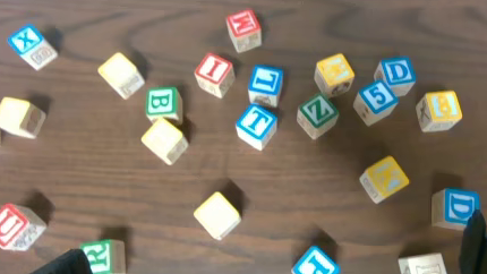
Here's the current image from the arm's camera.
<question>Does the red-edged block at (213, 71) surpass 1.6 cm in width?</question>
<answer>Yes.</answer>
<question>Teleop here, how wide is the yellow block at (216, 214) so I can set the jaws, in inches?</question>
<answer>1.4 in.</answer>
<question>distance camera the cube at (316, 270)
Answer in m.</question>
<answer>0.310 m.</answer>
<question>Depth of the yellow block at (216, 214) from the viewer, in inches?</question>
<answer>12.9 in.</answer>
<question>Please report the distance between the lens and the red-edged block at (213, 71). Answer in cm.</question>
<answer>37.7 cm.</answer>
